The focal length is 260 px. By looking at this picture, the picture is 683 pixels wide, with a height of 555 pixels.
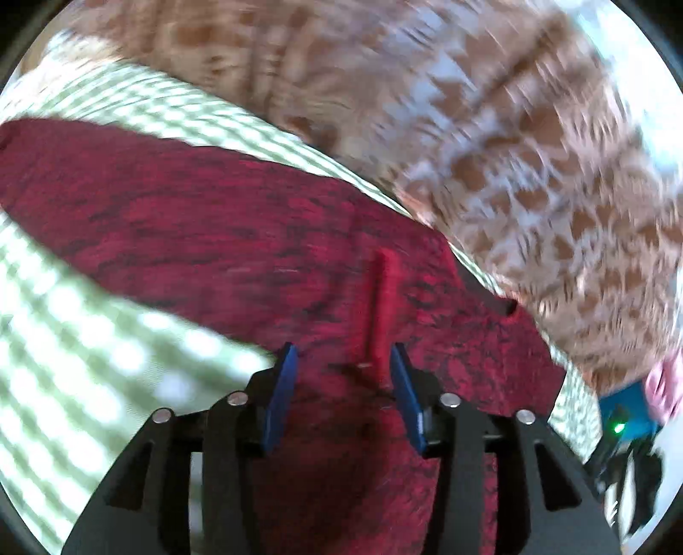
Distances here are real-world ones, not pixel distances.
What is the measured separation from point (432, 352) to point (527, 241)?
0.832 ft

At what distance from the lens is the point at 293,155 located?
23.4cm

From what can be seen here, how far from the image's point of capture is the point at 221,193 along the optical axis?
0.168 metres

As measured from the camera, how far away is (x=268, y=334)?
137 millimetres

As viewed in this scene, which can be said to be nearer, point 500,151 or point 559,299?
point 500,151

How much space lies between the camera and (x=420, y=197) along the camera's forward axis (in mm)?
290

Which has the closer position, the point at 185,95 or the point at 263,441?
the point at 263,441

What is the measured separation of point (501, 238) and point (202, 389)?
37.3 cm

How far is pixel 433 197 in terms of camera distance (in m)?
0.284

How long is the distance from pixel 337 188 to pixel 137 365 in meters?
0.210

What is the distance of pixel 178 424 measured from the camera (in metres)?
0.063

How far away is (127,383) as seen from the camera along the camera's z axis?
3.39 inches

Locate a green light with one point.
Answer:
(617, 427)

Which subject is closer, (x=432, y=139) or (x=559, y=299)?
(x=432, y=139)

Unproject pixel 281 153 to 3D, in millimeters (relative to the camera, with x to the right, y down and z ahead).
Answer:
(-58, -127, 226)

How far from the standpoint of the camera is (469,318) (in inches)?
8.67

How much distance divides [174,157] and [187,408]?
181 mm

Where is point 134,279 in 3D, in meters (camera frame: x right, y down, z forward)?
(-0.111, -0.003, 0.110)
